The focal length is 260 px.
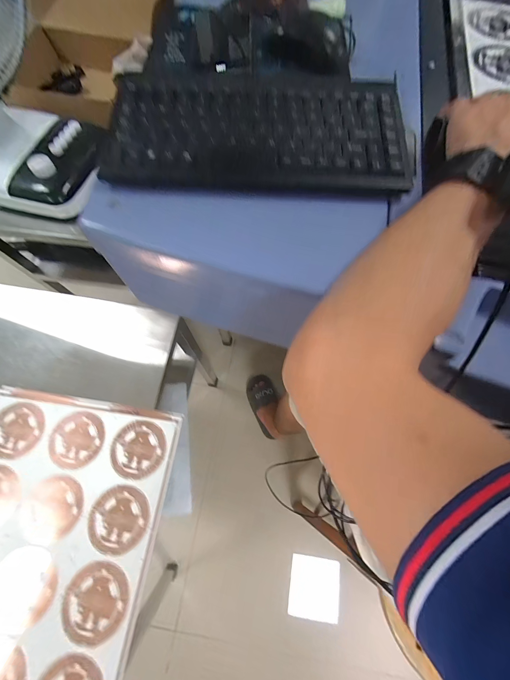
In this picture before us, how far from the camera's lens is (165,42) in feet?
1.08

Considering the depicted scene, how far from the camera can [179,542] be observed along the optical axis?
898mm

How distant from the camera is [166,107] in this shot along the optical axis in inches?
10.13

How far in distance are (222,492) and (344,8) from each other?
126.2 centimetres

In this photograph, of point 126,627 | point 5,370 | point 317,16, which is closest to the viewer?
point 317,16

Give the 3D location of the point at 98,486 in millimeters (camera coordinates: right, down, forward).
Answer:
(-248, 231, 408)

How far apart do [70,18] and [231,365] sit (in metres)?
1.31

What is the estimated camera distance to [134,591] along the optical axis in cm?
36.8

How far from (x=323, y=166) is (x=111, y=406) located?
0.47 metres

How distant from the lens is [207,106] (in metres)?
0.26

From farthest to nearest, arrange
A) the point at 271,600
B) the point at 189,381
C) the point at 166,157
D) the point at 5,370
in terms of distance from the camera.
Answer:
1. the point at 271,600
2. the point at 189,381
3. the point at 5,370
4. the point at 166,157

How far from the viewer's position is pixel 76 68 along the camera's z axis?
28.58 inches

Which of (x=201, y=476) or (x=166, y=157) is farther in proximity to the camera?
(x=201, y=476)

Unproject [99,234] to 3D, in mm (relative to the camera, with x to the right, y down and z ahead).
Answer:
(-154, -105, 257)

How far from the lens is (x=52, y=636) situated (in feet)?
1.15

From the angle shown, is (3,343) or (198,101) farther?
(3,343)

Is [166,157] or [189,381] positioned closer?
[166,157]

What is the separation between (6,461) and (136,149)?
0.51 metres

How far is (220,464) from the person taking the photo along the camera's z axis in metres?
0.97

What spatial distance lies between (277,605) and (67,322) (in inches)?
50.37

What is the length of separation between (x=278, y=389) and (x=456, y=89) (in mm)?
950

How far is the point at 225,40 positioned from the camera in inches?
26.06

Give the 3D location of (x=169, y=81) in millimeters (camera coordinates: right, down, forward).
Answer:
(-91, -273, 272)
